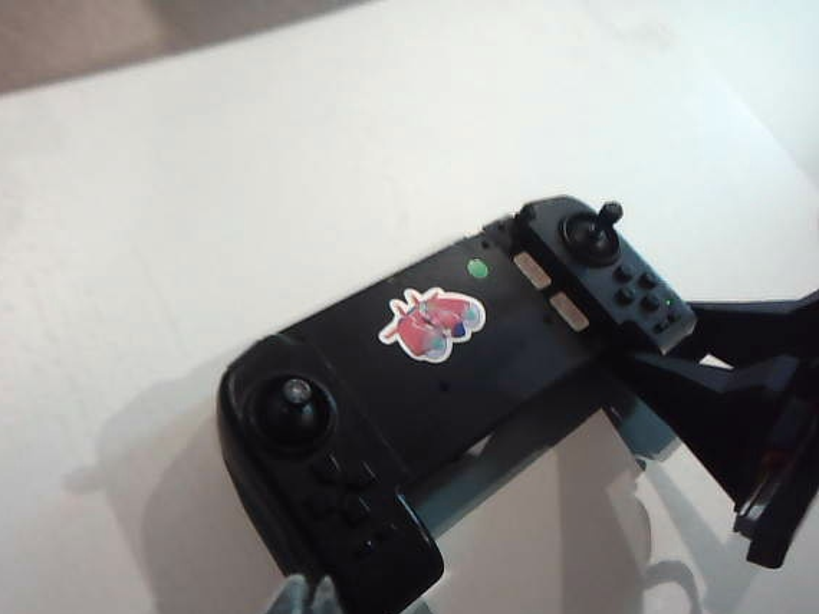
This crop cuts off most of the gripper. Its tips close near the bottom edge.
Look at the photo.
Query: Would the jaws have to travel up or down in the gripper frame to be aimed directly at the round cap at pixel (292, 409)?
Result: down
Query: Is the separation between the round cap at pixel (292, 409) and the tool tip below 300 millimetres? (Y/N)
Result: Y
